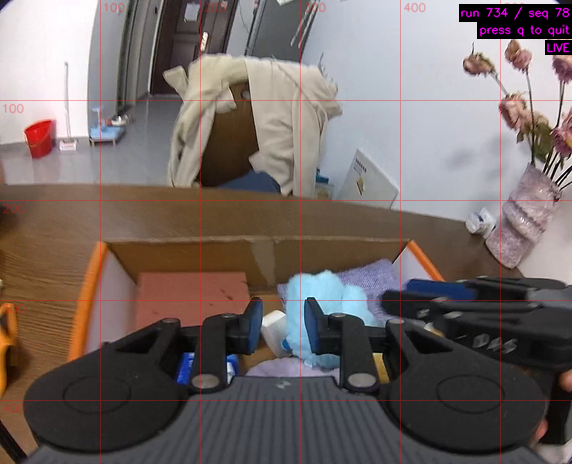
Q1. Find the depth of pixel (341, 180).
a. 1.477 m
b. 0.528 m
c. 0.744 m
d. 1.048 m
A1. a

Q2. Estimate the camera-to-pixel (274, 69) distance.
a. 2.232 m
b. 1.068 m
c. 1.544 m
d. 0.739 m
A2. d

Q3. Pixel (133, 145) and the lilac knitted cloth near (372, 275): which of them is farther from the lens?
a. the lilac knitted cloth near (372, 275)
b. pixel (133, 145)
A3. b

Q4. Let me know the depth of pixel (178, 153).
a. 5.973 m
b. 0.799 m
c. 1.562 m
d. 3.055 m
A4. b

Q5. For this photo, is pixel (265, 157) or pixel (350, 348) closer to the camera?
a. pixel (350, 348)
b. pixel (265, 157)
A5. a

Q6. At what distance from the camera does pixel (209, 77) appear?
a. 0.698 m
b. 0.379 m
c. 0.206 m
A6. a

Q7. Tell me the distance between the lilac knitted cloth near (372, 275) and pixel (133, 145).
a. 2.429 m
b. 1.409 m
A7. a

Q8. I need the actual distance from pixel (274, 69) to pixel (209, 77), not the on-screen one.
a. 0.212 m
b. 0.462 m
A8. a

